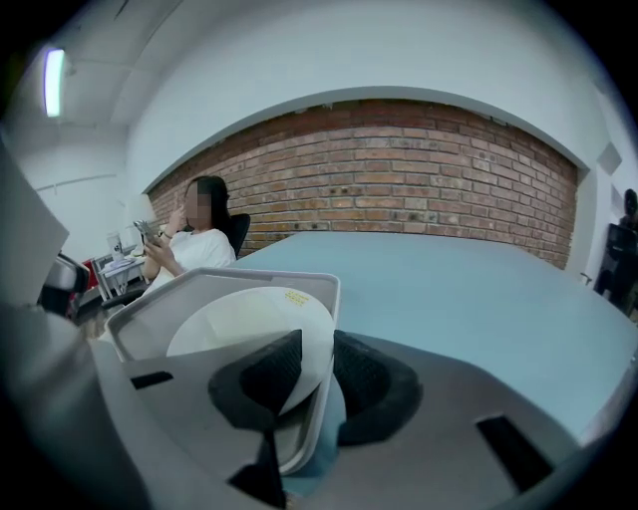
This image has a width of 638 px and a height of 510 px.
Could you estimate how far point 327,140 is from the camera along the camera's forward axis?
652 mm

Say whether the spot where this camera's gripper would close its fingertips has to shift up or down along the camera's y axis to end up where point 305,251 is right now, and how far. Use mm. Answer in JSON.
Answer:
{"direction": "up", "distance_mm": 73}

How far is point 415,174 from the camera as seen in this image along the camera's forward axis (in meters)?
0.58

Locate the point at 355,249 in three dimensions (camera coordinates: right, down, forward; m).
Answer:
(0.117, -0.027, 0.473)

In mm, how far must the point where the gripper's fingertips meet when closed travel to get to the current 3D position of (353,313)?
109

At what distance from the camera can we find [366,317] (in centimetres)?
18.8

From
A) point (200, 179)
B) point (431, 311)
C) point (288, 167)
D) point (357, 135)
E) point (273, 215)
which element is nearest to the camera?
point (431, 311)

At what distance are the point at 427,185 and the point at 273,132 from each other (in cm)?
88.1

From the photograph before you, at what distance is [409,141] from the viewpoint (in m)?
0.54

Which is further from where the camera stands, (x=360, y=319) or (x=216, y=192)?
(x=216, y=192)

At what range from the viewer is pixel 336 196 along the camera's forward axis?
73.5 cm

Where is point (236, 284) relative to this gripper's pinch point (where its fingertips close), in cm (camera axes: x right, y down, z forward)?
(-14.0, -0.6, 13.9)

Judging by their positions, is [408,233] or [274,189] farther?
[274,189]

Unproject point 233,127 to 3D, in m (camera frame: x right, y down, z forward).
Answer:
(-0.521, -0.795, 0.668)

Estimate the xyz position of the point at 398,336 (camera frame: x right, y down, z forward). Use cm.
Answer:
(9.2, 9.2, 15.1)

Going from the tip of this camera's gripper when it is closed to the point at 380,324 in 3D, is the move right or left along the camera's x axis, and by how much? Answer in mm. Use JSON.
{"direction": "right", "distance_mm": 85}

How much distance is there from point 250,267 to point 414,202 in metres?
0.75

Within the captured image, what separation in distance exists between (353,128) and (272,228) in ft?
2.35

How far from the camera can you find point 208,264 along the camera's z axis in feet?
1.67

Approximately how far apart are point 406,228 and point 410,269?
0.46m

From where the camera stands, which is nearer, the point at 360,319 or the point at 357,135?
the point at 360,319

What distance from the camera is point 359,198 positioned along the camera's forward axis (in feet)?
2.31

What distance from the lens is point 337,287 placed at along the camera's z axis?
0.606 ft

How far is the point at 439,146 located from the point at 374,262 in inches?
27.92

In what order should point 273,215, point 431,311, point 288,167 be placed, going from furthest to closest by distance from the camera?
point 273,215
point 288,167
point 431,311

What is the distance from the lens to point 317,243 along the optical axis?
1.850 feet

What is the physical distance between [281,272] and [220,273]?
14.0 cm
